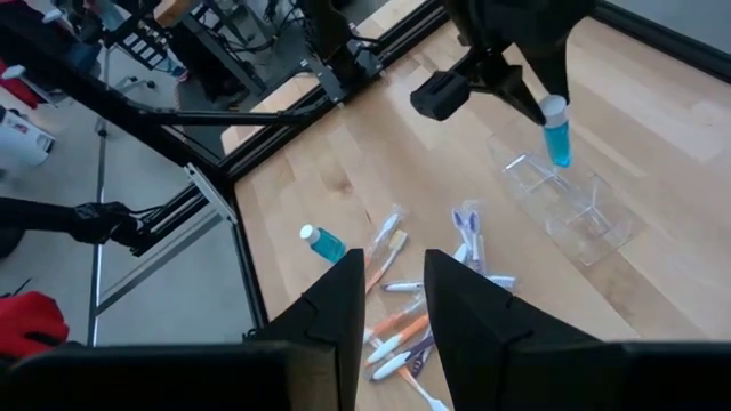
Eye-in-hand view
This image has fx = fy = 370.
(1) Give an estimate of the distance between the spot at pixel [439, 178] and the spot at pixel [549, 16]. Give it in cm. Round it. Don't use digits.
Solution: Thirty-seven centimetres.
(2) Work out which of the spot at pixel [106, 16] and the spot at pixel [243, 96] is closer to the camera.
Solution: The spot at pixel [106, 16].
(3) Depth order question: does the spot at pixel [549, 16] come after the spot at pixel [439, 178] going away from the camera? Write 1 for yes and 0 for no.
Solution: 0
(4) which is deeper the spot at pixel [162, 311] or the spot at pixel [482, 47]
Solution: The spot at pixel [162, 311].
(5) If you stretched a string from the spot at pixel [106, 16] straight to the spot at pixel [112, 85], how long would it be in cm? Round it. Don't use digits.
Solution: Two hundred fifty-two centimetres.
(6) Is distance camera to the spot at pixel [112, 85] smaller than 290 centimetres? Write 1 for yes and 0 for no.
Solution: 0
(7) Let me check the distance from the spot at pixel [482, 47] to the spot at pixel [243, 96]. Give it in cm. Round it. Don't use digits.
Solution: Two hundred eleven centimetres.
